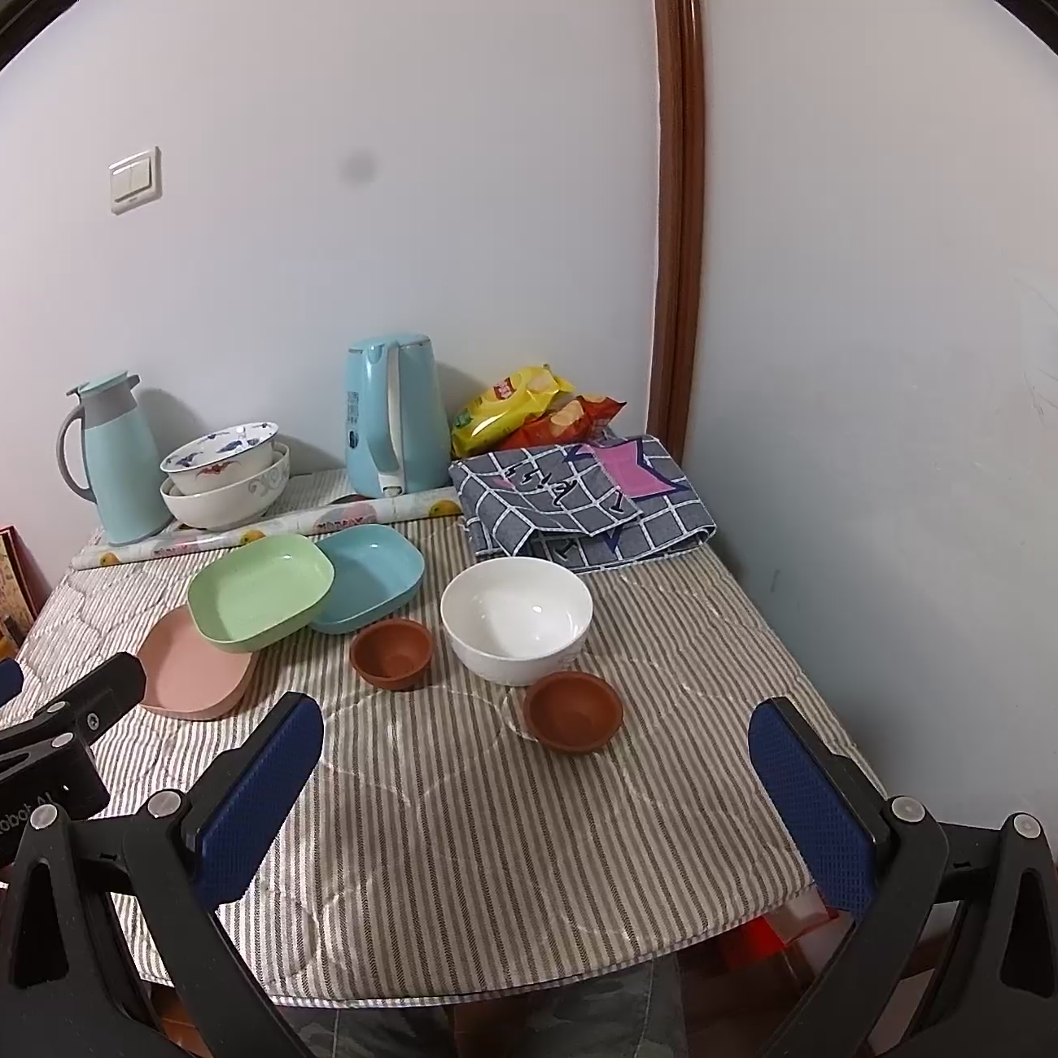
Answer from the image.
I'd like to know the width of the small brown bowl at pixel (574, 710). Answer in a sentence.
For the small brown bowl at pixel (574, 710), the width is 7.3 centimetres.
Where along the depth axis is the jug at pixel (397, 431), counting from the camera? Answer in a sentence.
Seen from the camera, the jug at pixel (397, 431) lies at a depth of 57.9 centimetres.
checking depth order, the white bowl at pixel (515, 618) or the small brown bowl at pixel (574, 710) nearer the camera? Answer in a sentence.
Between the small brown bowl at pixel (574, 710) and the white bowl at pixel (515, 618), the nearer to the camera turns out to be the small brown bowl.
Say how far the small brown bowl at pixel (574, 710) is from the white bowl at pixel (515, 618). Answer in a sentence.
A straight line from the small brown bowl at pixel (574, 710) to the white bowl at pixel (515, 618) would be 10.6 centimetres long.
